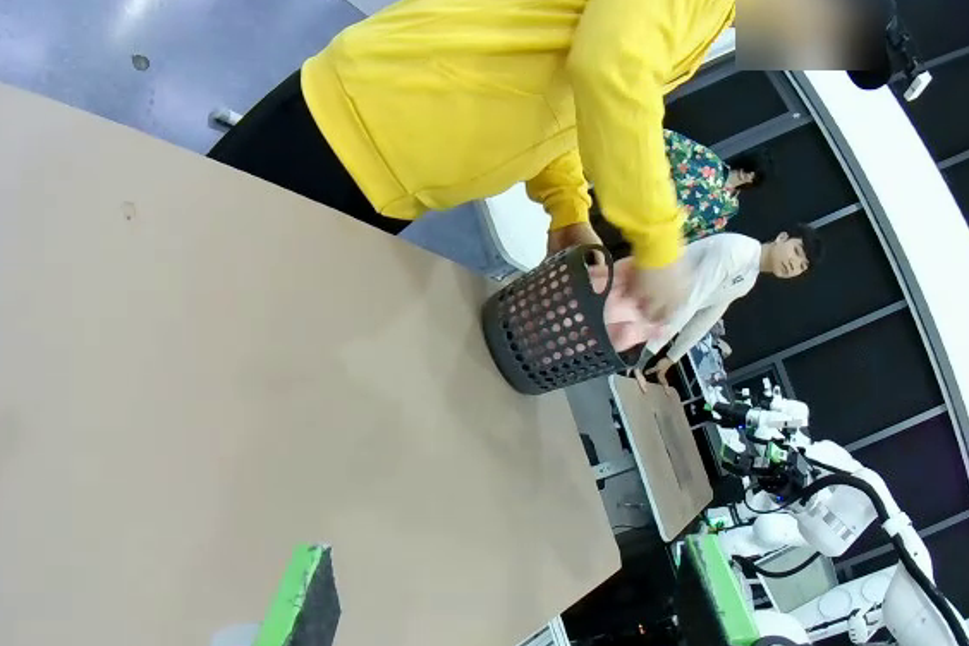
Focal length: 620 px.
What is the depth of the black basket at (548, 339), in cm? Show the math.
True size: about 19.8 cm
Edge pixels: (538, 266), (575, 383)
Size in the image = sqrt((575 - 538)^2 + (383 - 266)^2) = 123 px
Depth = focal length * true size / size in the image = 620 * 19.8 / 123 = 99.8 cm
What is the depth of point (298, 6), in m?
2.60
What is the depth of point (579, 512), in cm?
109.5
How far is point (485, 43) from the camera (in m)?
0.69
